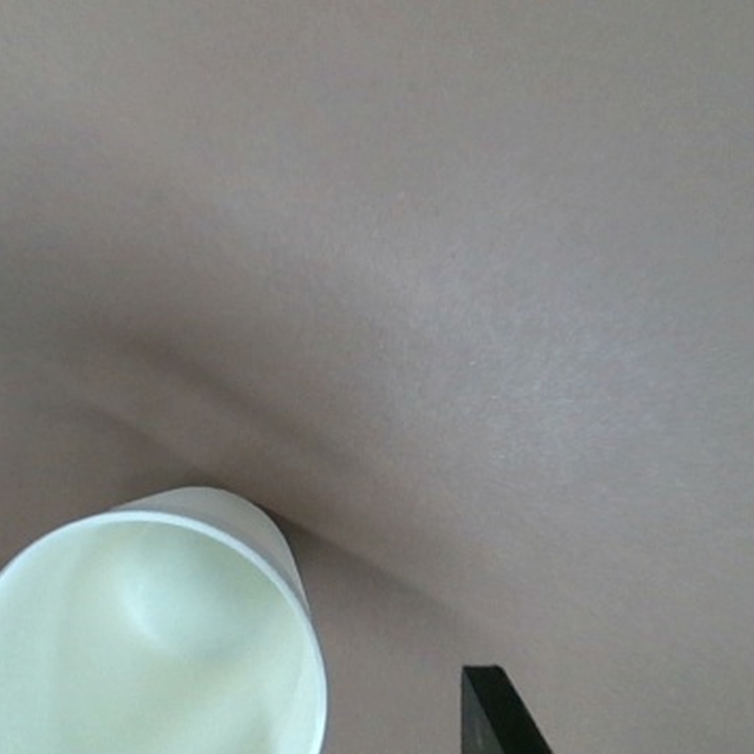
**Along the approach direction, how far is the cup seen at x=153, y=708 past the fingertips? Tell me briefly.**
That'd be 42 millimetres.

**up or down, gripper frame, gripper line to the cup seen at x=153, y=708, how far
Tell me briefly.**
Nudge it 29 millimetres down.

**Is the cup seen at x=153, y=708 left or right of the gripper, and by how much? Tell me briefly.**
Close to 20 millimetres to the left.

